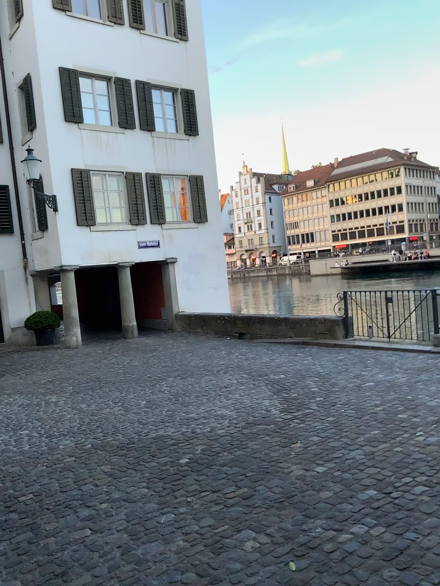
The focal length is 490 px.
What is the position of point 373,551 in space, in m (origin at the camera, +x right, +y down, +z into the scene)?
(0.81, 1.38, 2.54)

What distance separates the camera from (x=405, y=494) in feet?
10.2

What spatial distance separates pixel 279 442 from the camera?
4.31 metres

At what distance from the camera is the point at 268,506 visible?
10.3ft

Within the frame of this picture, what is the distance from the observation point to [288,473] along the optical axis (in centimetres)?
361

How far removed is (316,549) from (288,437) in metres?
1.81

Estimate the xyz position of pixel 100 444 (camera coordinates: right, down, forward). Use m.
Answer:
(-1.14, 1.51, 4.68)

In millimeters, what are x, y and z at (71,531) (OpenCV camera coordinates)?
(-931, 1541, 3064)

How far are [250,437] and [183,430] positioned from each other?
0.73m

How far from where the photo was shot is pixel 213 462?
13.0 feet

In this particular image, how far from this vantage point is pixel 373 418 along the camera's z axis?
4.68 metres

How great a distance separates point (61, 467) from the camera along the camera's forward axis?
13.7 feet

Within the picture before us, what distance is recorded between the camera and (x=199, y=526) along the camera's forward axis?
2955 mm

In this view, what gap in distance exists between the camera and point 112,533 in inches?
117
